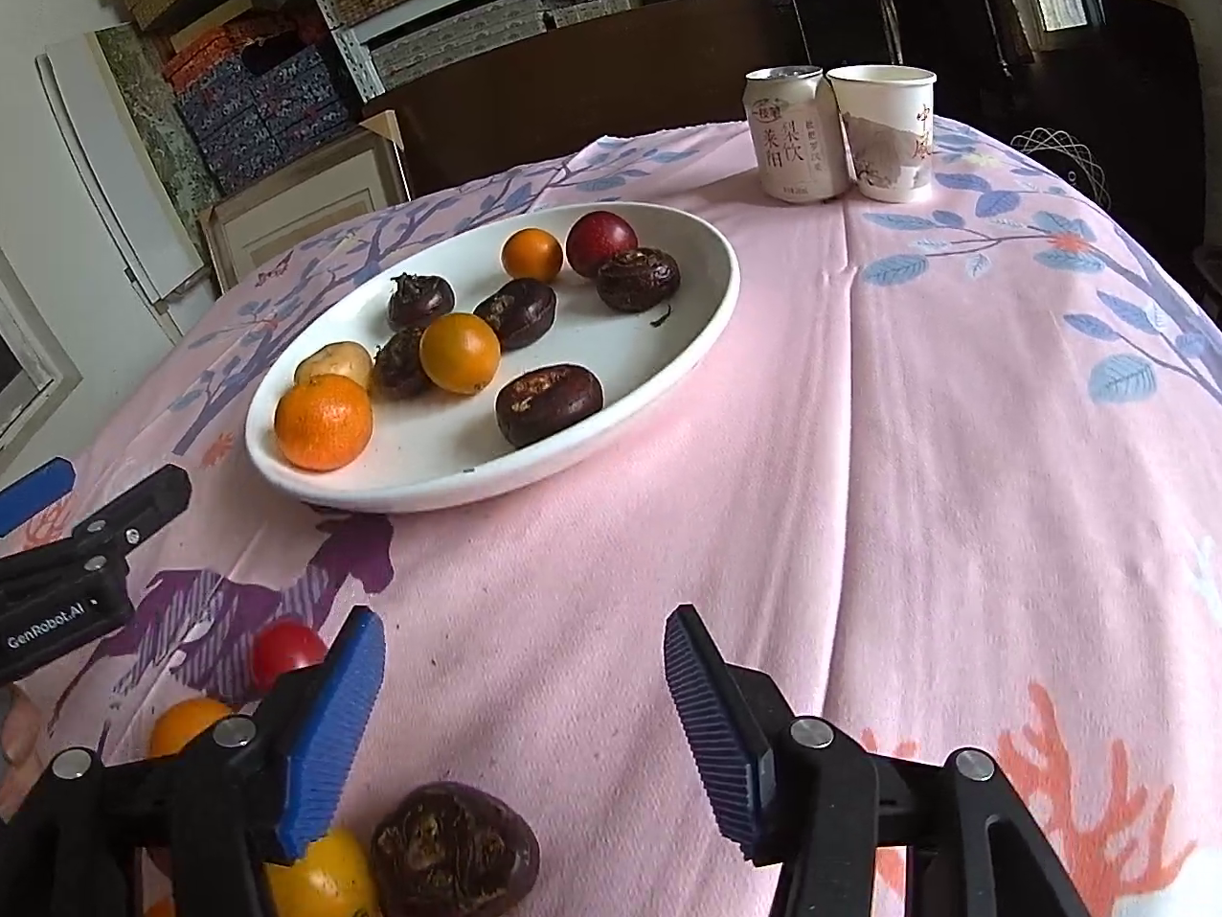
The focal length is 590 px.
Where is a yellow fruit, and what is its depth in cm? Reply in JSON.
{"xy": [323, 898], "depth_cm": 10.8}
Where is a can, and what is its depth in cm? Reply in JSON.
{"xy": [791, 103], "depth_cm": 28.7}
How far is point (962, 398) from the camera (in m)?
0.172
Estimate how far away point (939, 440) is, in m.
0.165
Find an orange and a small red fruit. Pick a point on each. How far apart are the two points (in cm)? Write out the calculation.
Orange: pixel (323, 423), depth ≈ 24.2 cm
Small red fruit: pixel (599, 232), depth ≈ 29.6 cm
Gap in the image plane ≈ 16.5 cm
Depth gap = 29.6 − 24.2 = 5.4 cm
Distance = √(gap in the image plane² + depth gap²) = √(16.5² + 5.4²) = 17.4 cm
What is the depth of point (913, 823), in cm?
5.9
